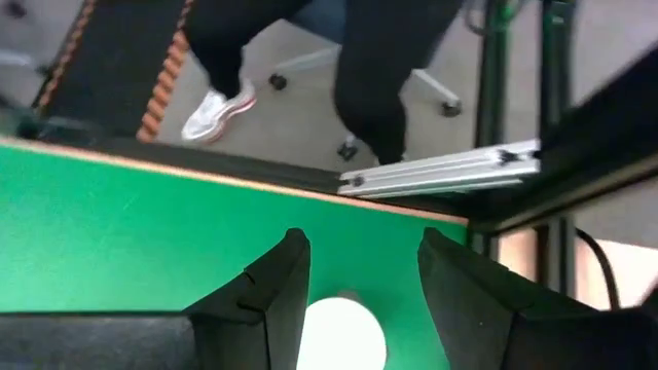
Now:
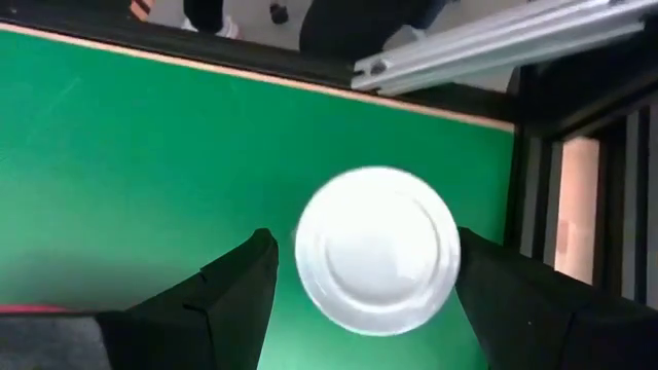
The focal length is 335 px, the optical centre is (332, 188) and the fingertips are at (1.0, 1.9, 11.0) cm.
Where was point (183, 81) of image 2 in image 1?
[215, 192]
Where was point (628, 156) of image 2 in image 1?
[552, 247]
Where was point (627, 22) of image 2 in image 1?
[511, 178]
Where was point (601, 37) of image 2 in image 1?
[497, 183]
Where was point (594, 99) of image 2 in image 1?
[519, 211]
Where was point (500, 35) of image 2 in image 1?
[433, 172]
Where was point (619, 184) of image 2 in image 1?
[546, 263]
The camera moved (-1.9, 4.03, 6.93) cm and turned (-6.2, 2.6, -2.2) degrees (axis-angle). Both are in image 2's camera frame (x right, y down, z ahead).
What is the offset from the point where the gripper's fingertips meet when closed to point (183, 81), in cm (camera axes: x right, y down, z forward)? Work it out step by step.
Match in image 1: (215, 192)
Lens distortion: small
Corrected for the turn = (215, 192) rotated by (6.2, -2.6, 2.2) degrees = (198, 150)
Parallax in y = 150 - 81 = 69 px
Pixels from centre = 150 - 188 = -38 px
Depth = (focal length * move down - pixels from centre * move ahead) / parallax = (335 * 4.03 - (-38) * 6.93) / 69 = (1350.05 - (-263.34)) / 69 = 1613.39 / 69 = 23.4 cm
Right of the camera = (x - centre x) * depth / focal length = (183 - 332) * 23.4 / 335 = -10.4 cm
Down from the camera = (y - centre y) * depth / focal length = (81 - 188) * 23.4 / 335 = -7.5 cm
From the fingertips = (right, down, depth) - fingertips = (-10.4, -7.5, 23.4) - (1.0, 1.9, 11.0) = (-11.4, -9.4, 12.4) cm
Between the fingers? no
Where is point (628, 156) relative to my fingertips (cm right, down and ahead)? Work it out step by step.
Match in image 1: (552, 247)
Lens distortion: small
Corrected for the turn = (552, 247) rotated by (6.2, -2.6, 2.2) degrees = (526, 217)
Parallax in x = 526 - 628 = -102 px
Pixels from centre = 526 - 332 = 194 px
Depth = (focal length * move right - pixels from centre * move ahead) / parallax = (335 * (-1.9) - 194 * 6.93) / (-102) = (-636.5 - 1344.42) / (-102) = -1980.92 / (-102) = 19.4 cm
Right of the camera: about 17.4 cm
Down from the camera: about -1.9 cm
From the fingertips = (right, down, depth) - fingertips = (17.4, -1.9, 19.4) - (1.0, 1.9, 11.0) = (16.4, -3.8, 8.4) cm
Between the fingers? no
